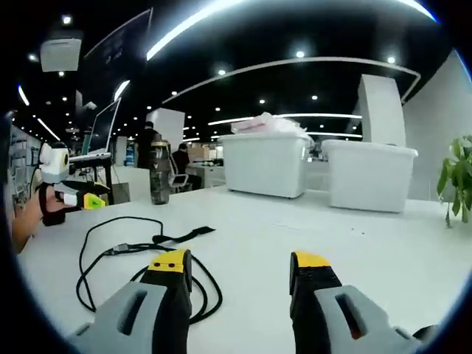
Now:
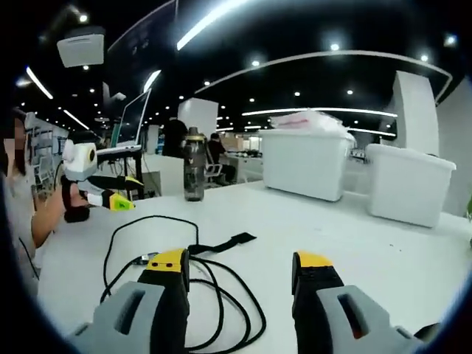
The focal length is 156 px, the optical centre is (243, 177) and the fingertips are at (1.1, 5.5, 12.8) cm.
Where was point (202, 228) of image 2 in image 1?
[167, 225]
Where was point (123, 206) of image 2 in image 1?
[96, 204]
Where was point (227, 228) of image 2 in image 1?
[190, 224]
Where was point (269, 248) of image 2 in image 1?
[231, 240]
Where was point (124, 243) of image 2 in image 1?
[97, 240]
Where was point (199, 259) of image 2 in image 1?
[164, 248]
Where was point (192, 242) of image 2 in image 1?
[156, 234]
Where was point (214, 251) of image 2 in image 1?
[176, 241]
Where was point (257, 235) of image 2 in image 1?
[217, 228]
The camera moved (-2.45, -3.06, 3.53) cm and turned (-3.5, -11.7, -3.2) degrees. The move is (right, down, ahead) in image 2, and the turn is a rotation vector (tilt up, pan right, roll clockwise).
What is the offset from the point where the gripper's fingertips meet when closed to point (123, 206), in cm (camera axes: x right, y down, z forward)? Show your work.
Same point in image 1: (96, 204)
Lens distortion: too large to triangulate
Depth by eye ~ 20.2 cm
Right of the camera ~ -20.3 cm
Down from the camera ~ 5.0 cm
Offset = (right, down, depth) - fingertips = (-20.3, 5.0, 20.2) - (1.1, 5.5, 12.8) = (-21.4, -0.5, 7.4) cm
Between the fingers? no
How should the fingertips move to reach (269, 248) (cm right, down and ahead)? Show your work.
Same point in image 1: (231, 240)
Lens distortion: too large to triangulate
Depth by eye ~ 26.9 cm
Right of the camera ~ 4.8 cm
Down from the camera ~ 13.5 cm
Offset = (right, down, depth) - fingertips = (4.8, 13.5, 26.9) - (1.1, 5.5, 12.8) = (3.7, 8.0, 14.1) cm
Between the fingers? no
